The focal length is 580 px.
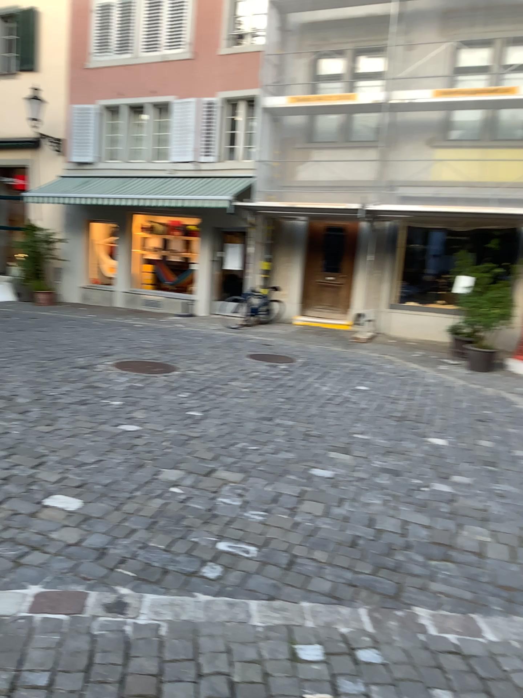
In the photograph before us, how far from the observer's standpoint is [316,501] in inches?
133

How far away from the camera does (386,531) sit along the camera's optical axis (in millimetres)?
3074

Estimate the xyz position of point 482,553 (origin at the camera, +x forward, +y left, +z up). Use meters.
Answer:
(2.94, -1.13, -1.08)

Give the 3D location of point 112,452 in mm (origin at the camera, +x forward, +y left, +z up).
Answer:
(3844, 991, -740)

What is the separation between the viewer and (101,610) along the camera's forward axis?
7.12 ft

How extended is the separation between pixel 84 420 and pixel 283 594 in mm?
2584

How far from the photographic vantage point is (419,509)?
11.1 ft

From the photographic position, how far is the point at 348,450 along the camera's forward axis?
441 centimetres

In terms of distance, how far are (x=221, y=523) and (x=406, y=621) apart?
3.47ft

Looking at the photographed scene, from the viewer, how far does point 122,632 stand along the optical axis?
6.73 ft

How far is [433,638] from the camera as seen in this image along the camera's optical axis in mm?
2219

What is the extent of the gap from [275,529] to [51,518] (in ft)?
3.69

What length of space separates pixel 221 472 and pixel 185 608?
1488mm

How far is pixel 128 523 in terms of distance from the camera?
2885 millimetres

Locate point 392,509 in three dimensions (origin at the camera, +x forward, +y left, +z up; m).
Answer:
(3.36, -0.77, -0.98)

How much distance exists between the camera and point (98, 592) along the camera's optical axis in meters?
2.30
